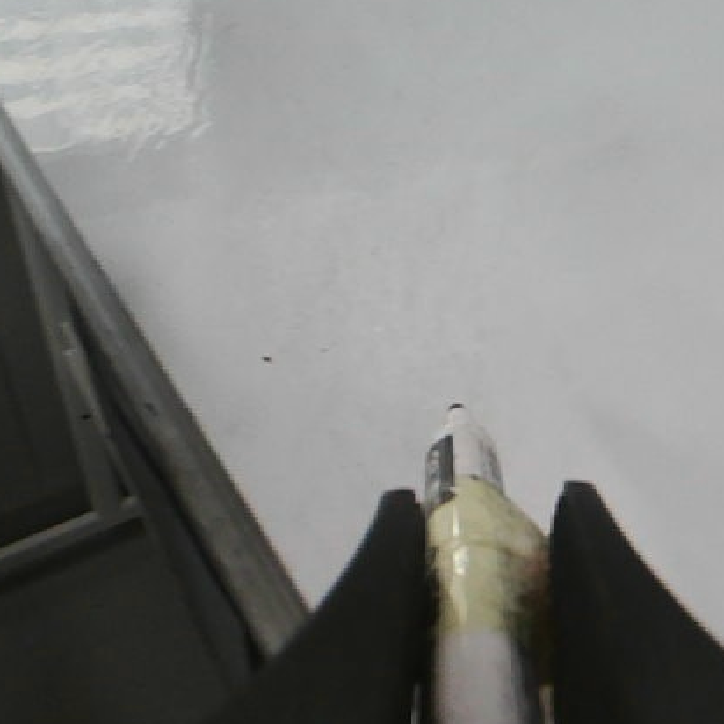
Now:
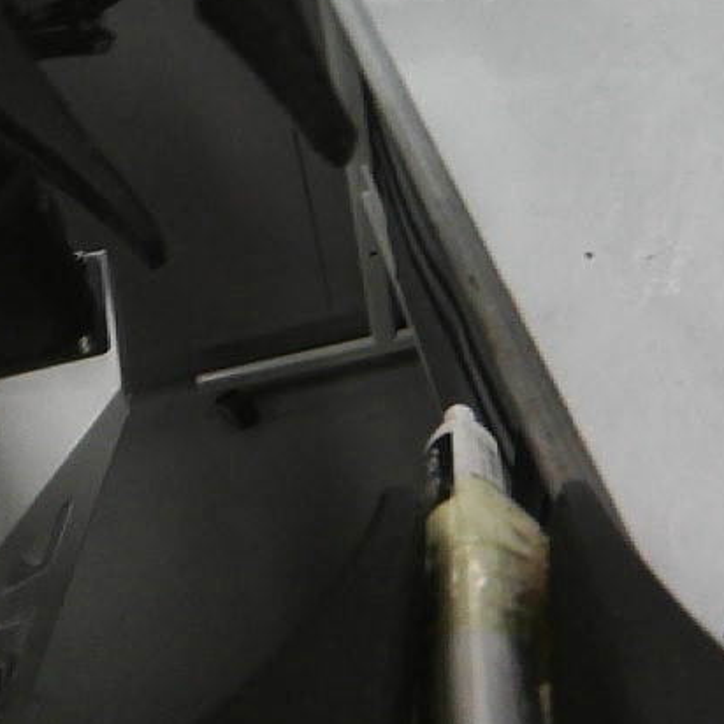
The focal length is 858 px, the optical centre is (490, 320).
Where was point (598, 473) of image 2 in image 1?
[288, 578]
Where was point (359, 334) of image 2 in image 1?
[78, 512]
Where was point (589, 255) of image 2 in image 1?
[267, 359]
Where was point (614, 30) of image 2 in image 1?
[270, 148]
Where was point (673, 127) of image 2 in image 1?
[332, 228]
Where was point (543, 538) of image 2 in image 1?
on the gripper
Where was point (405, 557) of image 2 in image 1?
on the gripper
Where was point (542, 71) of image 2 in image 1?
[206, 191]
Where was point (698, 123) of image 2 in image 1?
[353, 222]
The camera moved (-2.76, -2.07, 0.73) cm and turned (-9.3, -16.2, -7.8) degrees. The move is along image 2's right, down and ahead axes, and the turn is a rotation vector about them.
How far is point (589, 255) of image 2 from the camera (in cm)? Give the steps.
Same point in image 1: (267, 359)
Lens distortion: small
Without the rotation = (267, 359) rotated by (9.3, 16.2, 7.8) degrees = (520, 206)
Shift in x = 520 - 589 = -69 px
Pixels from centre = 520 - 490 = 30 px
Depth = (focal length · move right - pixels from centre · move ahead) / shift = (858 · (-2.76) - 30 · 0.73) / (-69) = (-2368.08 - 21.9) / (-69) = -2389.98 / (-69) = 34.6 cm
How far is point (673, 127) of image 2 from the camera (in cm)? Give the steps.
Same point in image 1: (332, 228)
Lens distortion: small
Without the rotation = (332, 228) rotated by (9.3, 16.2, 7.8) degrees = (599, 80)
Shift in x = 599 - 673 = -74 px
Pixels from centre = 599 - 490 = 109 px
Depth = (focal length · move right - pixels from centre · move ahead) / shift = (858 · (-2.76) - 109 · 0.73) / (-74) = (-2368.08 - 79.57) / (-74) = -2447.65 / (-74) = 33.1 cm
